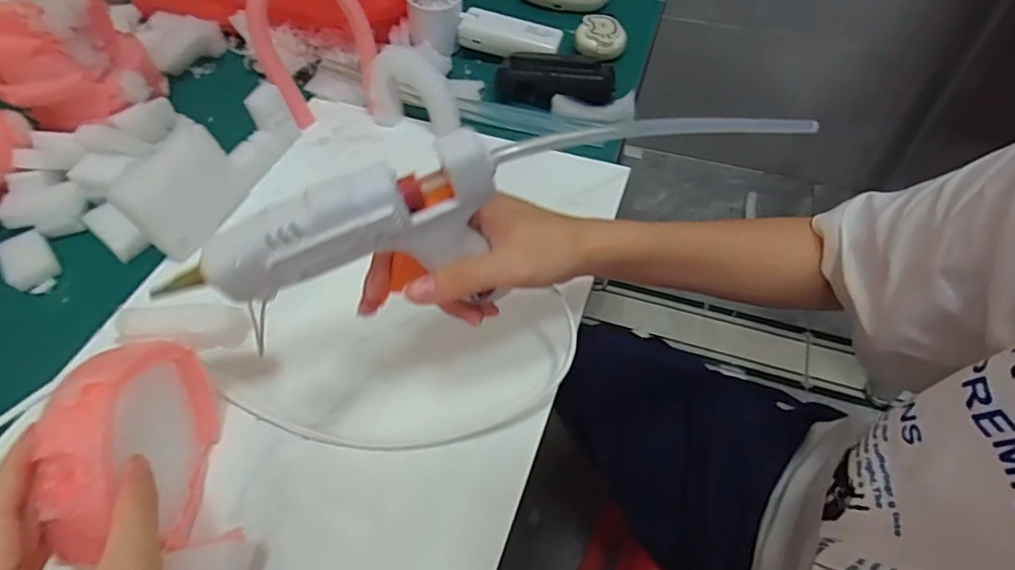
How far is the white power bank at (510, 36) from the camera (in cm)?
55.7
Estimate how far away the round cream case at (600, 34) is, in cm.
56.4
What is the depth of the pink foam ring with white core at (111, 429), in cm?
27.3
